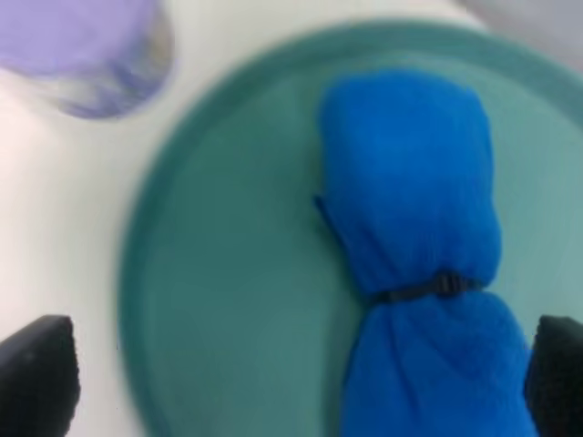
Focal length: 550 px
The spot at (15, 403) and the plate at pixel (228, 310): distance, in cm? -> About 13.4 centimetres
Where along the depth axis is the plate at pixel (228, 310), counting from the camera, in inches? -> About 8.8 inches
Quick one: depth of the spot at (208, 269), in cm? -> About 22.7 centimetres
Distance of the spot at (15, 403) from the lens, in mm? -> About 91 millimetres
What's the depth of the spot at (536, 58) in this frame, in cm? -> About 24.4 centimetres
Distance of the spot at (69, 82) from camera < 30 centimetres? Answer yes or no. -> Yes
